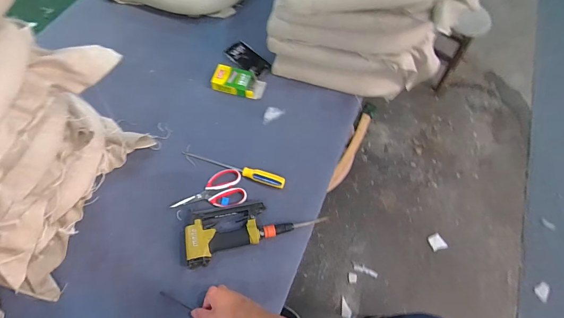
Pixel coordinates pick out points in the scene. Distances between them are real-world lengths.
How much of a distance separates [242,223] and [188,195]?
167 mm

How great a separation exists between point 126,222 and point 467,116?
1.990m

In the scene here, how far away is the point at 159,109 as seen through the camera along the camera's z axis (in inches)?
35.46

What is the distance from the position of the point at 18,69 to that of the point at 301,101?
25.78 inches

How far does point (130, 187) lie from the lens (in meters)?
0.783

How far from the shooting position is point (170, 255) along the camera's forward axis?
71.0 centimetres

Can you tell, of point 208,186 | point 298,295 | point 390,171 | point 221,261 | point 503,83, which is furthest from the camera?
point 503,83

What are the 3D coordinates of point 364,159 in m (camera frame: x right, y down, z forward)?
(0.457, 0.004, 1.678)

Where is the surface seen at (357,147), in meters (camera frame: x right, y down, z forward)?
(0.268, -0.043, 1.083)

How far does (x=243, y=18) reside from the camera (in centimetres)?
109.3

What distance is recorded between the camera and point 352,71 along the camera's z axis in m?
0.908

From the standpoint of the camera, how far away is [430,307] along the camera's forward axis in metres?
1.346

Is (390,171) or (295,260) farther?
(390,171)

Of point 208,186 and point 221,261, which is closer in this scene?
point 221,261

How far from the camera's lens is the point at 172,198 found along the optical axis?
0.782 meters

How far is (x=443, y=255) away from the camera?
1.438 metres

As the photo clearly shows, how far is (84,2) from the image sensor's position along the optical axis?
1074mm

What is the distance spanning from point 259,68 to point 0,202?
72.0cm

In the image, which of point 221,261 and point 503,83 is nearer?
point 221,261

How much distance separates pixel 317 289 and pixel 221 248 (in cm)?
84.3

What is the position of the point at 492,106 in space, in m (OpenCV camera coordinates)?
(1.369, -0.343, 1.970)

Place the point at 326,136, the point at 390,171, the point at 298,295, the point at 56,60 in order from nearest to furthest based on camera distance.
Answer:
the point at 56,60, the point at 326,136, the point at 298,295, the point at 390,171

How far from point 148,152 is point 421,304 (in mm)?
1298
